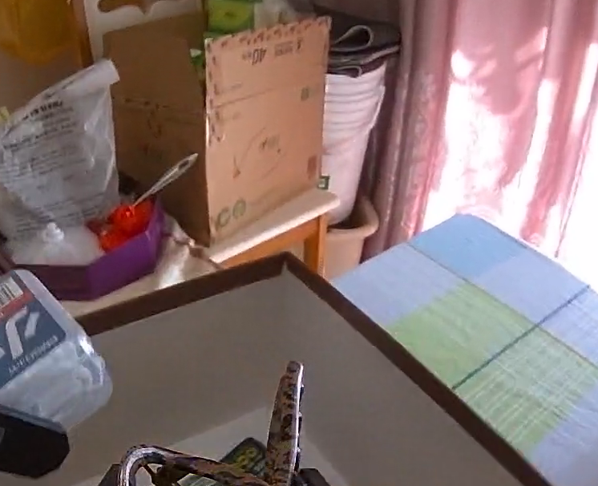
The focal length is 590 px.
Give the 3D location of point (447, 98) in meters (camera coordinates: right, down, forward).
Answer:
(0.373, -0.365, 1.435)

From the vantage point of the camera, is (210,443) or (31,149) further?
(31,149)

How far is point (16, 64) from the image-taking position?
1.39 metres

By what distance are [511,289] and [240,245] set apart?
0.70m

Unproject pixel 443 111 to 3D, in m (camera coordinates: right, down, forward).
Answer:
(0.365, -0.333, 1.451)

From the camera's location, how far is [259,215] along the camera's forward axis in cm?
121.8

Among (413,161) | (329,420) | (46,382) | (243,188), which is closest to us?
(46,382)

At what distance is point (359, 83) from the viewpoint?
1.33 m

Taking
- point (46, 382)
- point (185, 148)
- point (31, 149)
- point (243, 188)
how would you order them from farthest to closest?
1. point (243, 188)
2. point (185, 148)
3. point (31, 149)
4. point (46, 382)

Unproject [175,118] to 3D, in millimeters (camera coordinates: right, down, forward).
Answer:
(-208, -221, 1017)

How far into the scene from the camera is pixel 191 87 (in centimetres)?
97.6

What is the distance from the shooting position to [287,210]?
4.166 ft

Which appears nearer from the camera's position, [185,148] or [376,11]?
[185,148]

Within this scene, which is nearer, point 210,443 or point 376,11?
point 210,443

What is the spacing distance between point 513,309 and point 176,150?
72.2 cm

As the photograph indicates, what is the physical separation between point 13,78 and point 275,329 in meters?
1.38

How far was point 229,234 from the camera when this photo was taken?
1.15 metres

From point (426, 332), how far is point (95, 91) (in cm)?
73.1

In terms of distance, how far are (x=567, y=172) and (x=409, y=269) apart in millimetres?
992

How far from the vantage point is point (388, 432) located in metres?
0.28

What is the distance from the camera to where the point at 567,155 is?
130.2 centimetres

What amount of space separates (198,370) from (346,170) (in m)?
1.21

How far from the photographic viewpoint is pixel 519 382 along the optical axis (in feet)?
1.32
